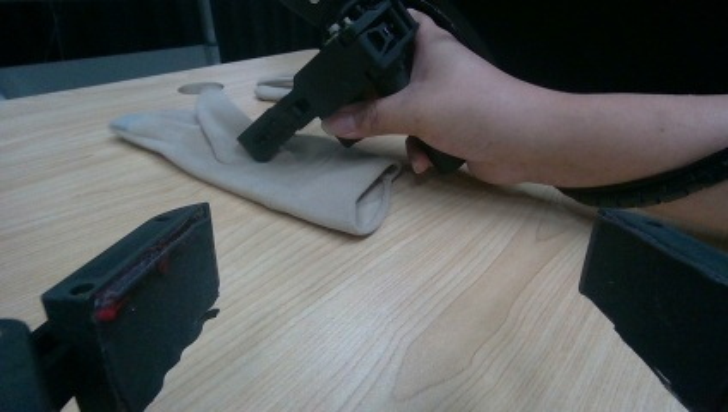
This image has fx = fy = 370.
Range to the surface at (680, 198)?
Estimated at 18.8 cm.
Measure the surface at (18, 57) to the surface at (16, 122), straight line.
Close to 116.8 cm.
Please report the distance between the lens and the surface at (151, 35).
133.0 cm or so.
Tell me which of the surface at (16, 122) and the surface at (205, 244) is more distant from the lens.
The surface at (16, 122) is deeper.
